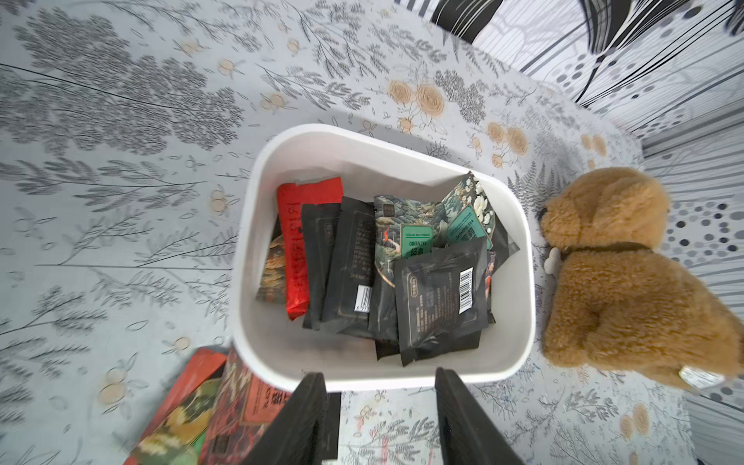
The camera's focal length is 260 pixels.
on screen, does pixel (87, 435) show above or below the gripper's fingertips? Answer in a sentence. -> In the image, pixel (87, 435) is below the gripper's fingertips.
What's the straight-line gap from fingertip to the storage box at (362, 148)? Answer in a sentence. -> The storage box at (362, 148) is 15.8 cm away.
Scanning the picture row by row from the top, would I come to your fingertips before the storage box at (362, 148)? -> No.
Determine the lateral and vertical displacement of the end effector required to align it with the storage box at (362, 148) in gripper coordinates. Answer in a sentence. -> It's 1.1 cm left and 5.2 cm up.
